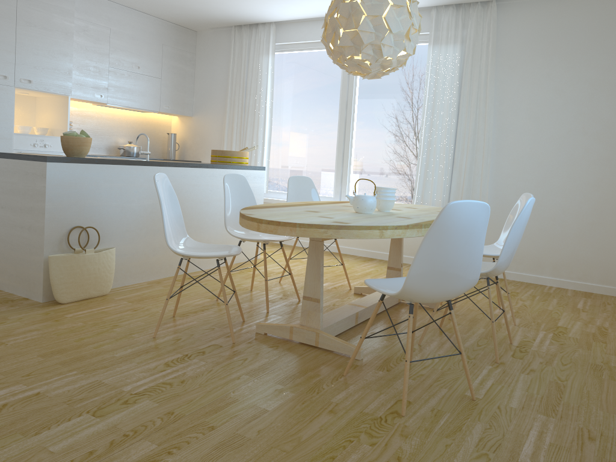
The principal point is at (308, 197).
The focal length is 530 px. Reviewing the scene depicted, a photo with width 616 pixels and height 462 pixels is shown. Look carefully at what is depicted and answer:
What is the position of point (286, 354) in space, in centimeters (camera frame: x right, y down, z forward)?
(-11, 83, 281)

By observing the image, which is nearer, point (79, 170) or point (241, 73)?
point (79, 170)

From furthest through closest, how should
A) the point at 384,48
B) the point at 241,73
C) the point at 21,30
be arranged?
the point at 241,73 > the point at 21,30 > the point at 384,48

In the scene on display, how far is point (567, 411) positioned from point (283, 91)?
5084 mm

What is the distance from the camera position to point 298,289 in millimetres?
4276

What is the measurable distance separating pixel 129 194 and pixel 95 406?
6.95 ft

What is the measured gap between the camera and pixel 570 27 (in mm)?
4915

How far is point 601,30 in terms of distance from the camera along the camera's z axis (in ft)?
15.7

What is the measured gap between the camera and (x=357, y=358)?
2.79 m

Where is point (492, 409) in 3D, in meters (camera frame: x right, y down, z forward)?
(0.80, 0.92, 2.30)

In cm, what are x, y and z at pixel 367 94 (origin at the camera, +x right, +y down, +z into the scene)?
(68, -118, 607)

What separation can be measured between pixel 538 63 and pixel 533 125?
587 millimetres

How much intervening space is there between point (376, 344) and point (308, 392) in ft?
2.61

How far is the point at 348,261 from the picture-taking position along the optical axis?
567 centimetres

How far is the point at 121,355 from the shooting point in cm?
264

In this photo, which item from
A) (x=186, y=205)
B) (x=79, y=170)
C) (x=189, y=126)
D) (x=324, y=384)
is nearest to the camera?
(x=324, y=384)

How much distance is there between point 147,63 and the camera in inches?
258

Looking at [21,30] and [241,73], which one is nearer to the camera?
[21,30]

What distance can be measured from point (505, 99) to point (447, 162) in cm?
81

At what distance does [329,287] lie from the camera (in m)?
4.39

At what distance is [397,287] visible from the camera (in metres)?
2.51

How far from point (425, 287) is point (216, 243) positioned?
298 centimetres
